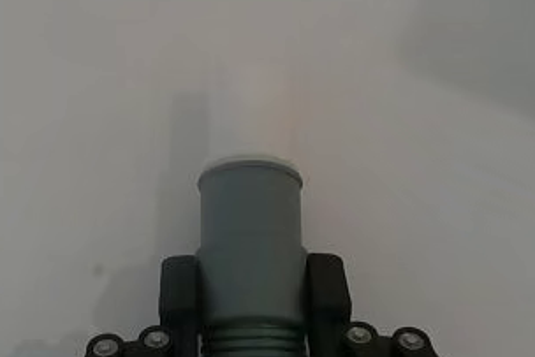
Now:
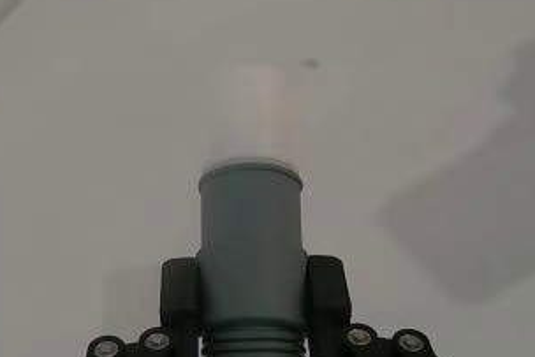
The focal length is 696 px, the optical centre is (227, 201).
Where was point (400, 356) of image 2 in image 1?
on the gripper
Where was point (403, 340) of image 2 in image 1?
on the gripper
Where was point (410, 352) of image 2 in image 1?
on the gripper
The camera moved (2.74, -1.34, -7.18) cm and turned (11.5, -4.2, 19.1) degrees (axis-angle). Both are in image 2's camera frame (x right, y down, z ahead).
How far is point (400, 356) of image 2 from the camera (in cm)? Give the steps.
Same point in image 1: it moves with the camera, so can't triangulate
Depth by eye ≈ 13.1 cm
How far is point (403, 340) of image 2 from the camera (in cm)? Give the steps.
Same point in image 1: it moves with the camera, so can't triangulate
Depth by eye ≈ 13.3 cm
